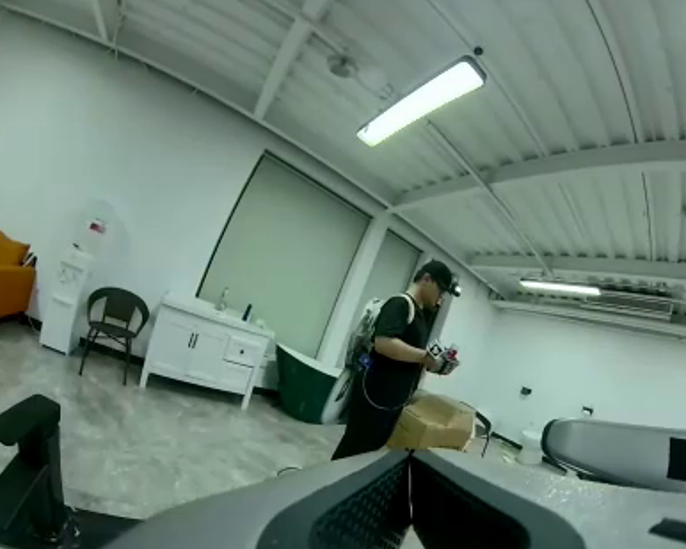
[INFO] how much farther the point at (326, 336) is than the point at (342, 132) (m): 0.68
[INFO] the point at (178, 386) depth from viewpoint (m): 2.39
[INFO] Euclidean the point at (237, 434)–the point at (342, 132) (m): 2.99
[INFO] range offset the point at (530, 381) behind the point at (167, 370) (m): 1.59
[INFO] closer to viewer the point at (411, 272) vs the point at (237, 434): point at (237, 434)
